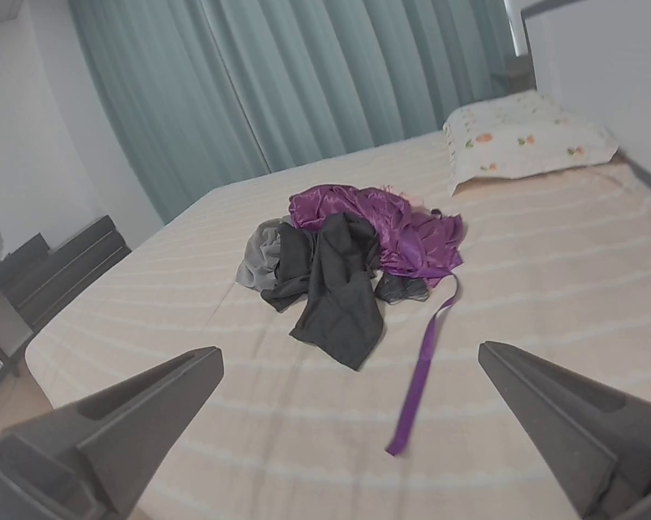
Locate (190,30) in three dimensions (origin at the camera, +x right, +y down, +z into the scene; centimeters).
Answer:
(-97.6, -152.8, 143.8)

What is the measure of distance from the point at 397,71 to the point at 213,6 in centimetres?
128.7

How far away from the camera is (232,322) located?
576 mm

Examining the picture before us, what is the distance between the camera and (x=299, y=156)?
1821mm

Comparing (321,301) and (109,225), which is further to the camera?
(109,225)

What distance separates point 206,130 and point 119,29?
1271 millimetres

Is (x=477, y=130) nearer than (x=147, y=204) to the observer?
Yes

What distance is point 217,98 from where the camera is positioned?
172.1 cm

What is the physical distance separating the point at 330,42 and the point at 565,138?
1343 mm

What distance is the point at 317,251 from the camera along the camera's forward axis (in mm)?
546

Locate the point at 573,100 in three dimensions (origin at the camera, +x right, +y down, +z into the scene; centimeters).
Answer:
(76.3, -45.8, 57.8)

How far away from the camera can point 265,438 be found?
0.348 m

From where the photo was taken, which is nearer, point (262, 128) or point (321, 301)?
point (321, 301)

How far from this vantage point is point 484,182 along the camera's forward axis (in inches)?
25.24

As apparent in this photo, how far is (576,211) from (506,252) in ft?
0.627

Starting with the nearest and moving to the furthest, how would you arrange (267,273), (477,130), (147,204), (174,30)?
(267,273) < (477,130) < (174,30) < (147,204)

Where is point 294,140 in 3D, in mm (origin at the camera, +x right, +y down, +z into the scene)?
(-215, -786, 1762)

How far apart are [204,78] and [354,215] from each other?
6.110 ft

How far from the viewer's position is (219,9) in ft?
4.263

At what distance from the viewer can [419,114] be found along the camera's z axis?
1402 millimetres

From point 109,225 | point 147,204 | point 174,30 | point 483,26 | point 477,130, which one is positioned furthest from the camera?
point 147,204

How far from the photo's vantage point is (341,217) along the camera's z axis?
0.525m

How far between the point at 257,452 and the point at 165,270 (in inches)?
31.34
